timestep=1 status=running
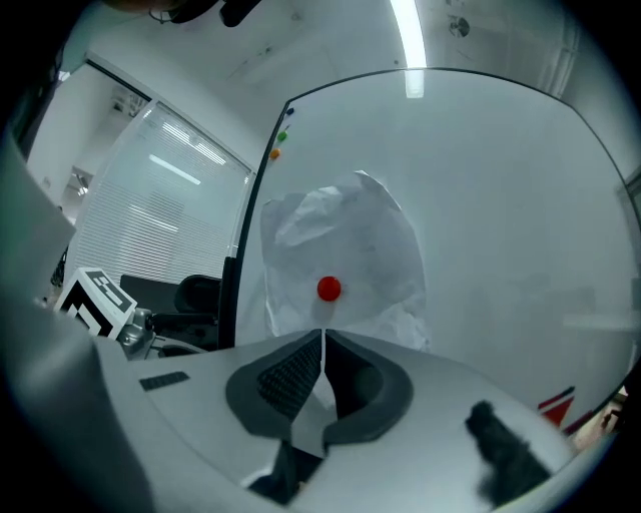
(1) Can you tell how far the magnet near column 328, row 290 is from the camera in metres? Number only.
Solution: 0.175
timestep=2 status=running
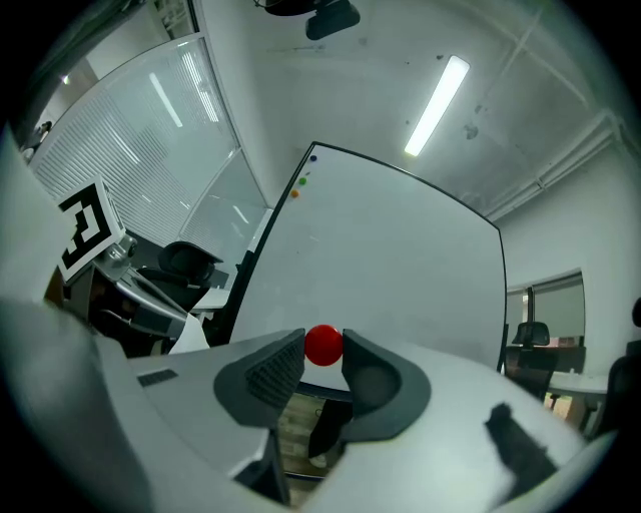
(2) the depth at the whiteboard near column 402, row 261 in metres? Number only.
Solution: 0.471
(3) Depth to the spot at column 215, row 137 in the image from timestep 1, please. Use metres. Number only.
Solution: 1.131
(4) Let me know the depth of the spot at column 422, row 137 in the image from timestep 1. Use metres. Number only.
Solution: 0.176
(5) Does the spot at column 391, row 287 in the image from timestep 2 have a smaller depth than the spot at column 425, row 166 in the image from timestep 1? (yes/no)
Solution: No
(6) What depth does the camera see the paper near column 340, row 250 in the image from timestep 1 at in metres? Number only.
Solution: 0.185
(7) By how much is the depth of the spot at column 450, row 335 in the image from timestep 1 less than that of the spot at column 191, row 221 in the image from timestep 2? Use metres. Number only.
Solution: 1.099
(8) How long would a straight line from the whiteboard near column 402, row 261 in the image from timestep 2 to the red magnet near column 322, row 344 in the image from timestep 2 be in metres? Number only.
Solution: 0.454
